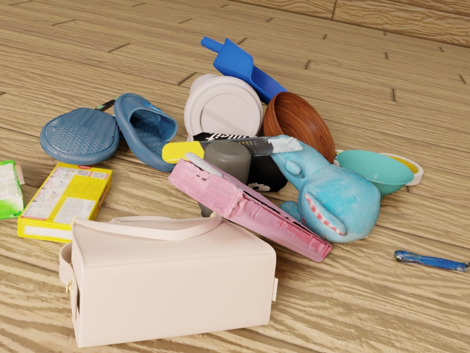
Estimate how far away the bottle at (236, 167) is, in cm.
66.6
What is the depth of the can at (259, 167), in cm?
77.5
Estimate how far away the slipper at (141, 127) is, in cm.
84.6
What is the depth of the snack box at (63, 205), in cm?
65.9
